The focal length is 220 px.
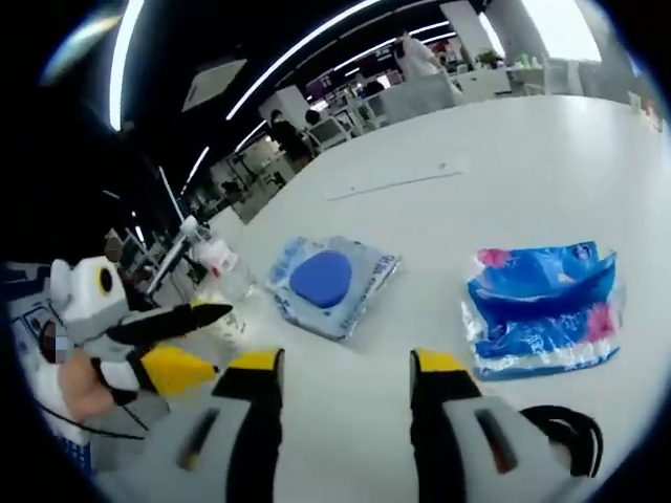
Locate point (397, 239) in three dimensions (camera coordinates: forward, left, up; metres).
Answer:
(0.271, -0.067, 0.020)

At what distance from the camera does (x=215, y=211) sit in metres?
4.947

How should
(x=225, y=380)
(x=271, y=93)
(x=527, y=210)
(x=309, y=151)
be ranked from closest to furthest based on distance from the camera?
(x=225, y=380) < (x=527, y=210) < (x=309, y=151) < (x=271, y=93)

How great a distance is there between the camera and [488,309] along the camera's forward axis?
0.127m

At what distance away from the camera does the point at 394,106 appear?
1027 millimetres

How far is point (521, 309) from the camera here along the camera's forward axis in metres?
0.112

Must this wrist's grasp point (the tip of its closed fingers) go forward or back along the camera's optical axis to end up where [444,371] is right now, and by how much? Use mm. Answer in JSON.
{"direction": "back", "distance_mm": 42}

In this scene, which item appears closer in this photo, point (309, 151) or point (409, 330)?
point (409, 330)

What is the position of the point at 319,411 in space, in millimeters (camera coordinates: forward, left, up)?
(157, 23, -138)

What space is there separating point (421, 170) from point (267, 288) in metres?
0.349

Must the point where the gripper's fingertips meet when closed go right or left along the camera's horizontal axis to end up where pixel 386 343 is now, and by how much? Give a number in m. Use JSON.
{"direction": "right", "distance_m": 0.025}

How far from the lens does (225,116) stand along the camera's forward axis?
150.04 inches

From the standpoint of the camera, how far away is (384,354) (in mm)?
172

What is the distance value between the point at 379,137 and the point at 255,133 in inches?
214.51

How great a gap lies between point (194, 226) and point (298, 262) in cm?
19.1

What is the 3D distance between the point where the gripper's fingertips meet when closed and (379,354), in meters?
0.059

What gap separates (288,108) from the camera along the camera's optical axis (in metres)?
4.565

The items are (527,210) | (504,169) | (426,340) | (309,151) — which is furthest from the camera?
(309,151)

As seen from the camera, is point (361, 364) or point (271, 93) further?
point (271, 93)

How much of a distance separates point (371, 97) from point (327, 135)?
0.801 meters

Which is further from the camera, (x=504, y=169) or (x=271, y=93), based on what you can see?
(x=271, y=93)

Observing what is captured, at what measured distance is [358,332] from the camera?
0.668ft

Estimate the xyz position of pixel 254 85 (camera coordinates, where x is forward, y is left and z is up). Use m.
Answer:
(3.293, 1.901, 3.561)

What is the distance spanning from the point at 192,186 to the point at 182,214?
215.20 inches

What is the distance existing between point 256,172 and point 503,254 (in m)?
5.742

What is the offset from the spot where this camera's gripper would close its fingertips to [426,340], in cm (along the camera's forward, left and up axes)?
(3.4, -5.5, -1.4)

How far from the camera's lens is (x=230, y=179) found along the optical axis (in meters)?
4.907
